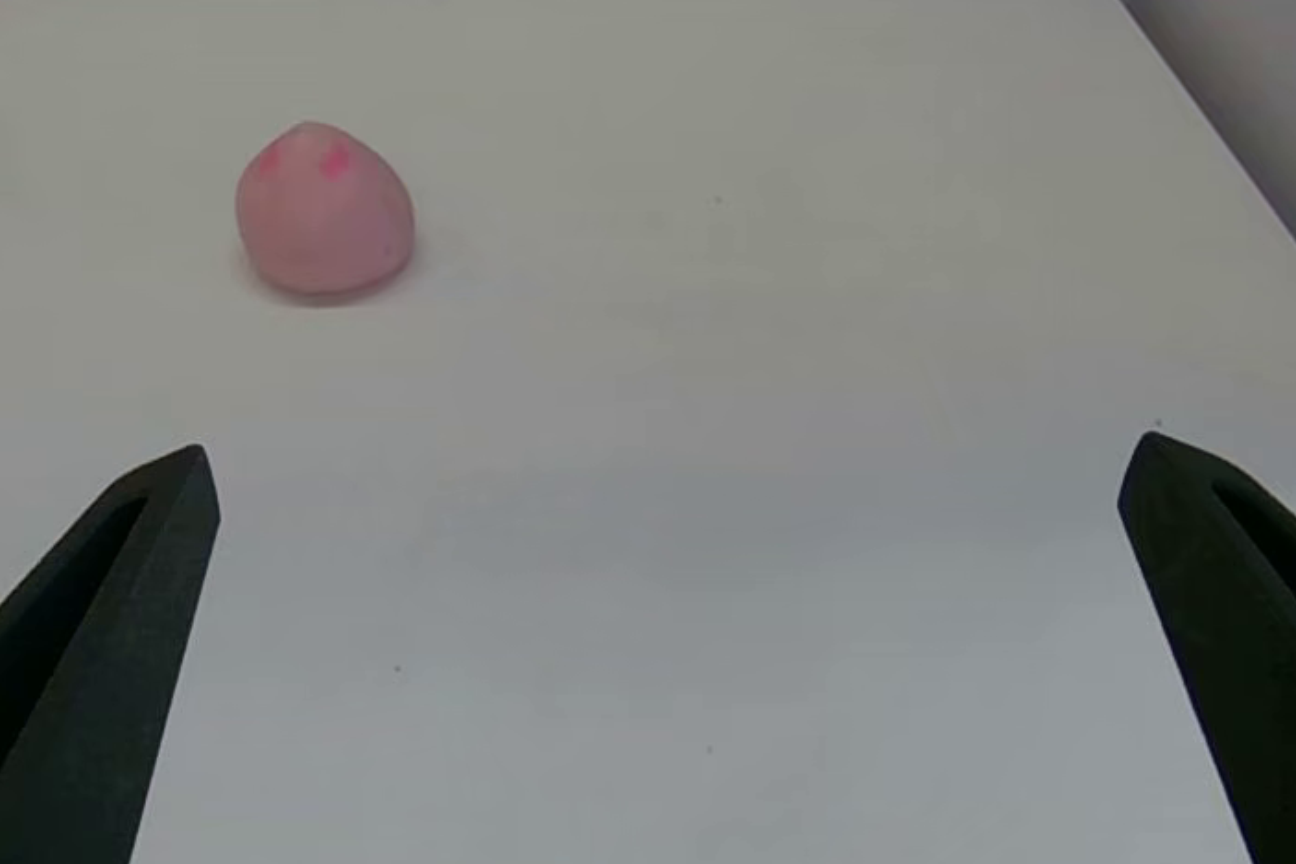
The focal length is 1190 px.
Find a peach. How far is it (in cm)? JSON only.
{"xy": [321, 209], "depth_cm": 41.4}
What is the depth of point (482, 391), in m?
0.40
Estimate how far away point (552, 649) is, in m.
0.32
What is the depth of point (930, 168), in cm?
49.7
